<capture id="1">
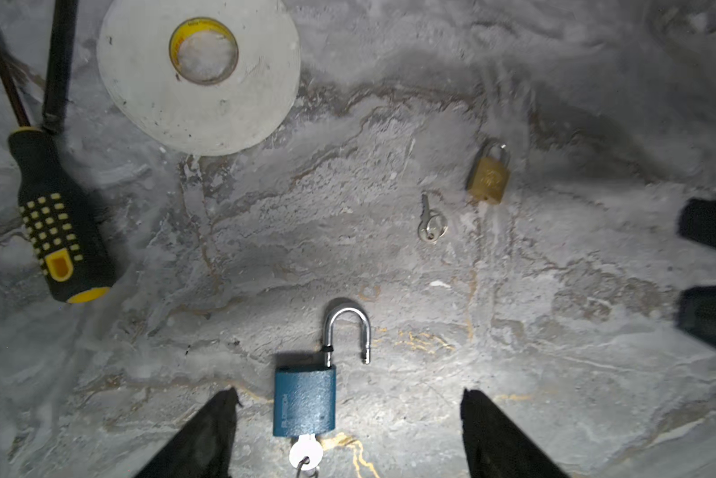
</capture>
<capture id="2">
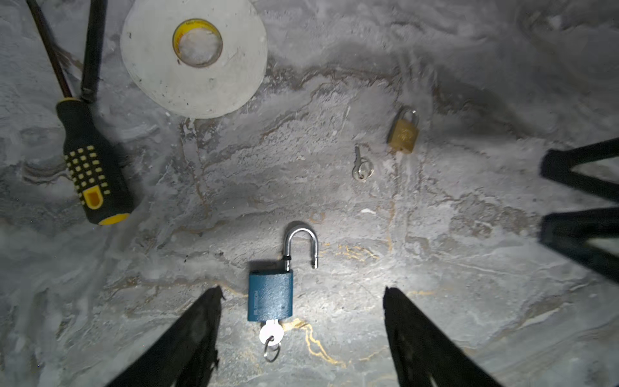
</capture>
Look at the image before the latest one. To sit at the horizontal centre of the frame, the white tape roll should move right.
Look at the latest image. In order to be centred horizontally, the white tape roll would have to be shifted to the right.
